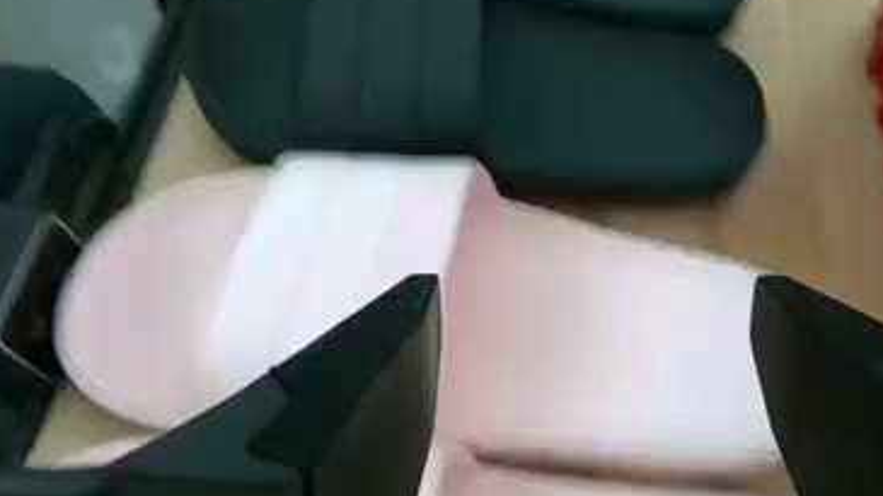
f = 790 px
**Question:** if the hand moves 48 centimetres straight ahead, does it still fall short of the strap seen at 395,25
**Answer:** no

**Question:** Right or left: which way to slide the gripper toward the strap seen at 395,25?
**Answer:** left

